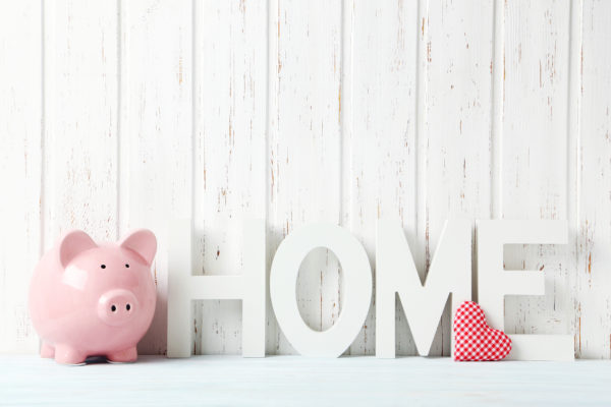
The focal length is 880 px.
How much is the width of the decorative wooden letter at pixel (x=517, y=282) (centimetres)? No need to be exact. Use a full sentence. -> From the image, the width of the decorative wooden letter at pixel (x=517, y=282) is estimated at 9 centimeters.
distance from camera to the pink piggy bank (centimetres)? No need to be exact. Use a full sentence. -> Seen from the camera, the pink piggy bank lies at a depth of 71 centimeters.
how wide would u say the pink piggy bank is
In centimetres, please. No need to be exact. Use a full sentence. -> Measured across, the pink piggy bank comes to 10 centimeters.
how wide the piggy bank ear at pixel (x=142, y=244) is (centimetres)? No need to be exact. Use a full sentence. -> The estimated width of the piggy bank ear at pixel (x=142, y=244) is 3 centimeters.
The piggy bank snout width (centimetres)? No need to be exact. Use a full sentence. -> Width-wise, the piggy bank snout comes in at 3 centimeters.
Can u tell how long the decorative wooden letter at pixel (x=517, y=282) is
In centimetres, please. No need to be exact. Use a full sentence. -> The estimated length of the decorative wooden letter at pixel (x=517, y=282) is 13 centimeters.
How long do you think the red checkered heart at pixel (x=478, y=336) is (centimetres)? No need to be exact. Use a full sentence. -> Lengthwise, the red checkered heart at pixel (x=478, y=336) comes in at around 6 centimeters.
